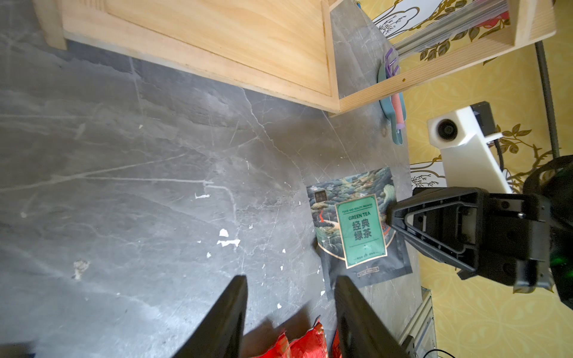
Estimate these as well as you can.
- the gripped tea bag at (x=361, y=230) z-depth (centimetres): 16.5
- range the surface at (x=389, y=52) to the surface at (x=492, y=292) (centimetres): 66.5
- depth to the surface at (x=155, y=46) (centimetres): 14.6
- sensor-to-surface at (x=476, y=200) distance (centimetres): 16.9
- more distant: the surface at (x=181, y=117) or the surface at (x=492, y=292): surface at (x=492, y=292)
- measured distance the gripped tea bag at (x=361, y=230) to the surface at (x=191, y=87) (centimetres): 19.2
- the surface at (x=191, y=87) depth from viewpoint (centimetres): 18.5
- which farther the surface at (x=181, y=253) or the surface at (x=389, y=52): surface at (x=389, y=52)
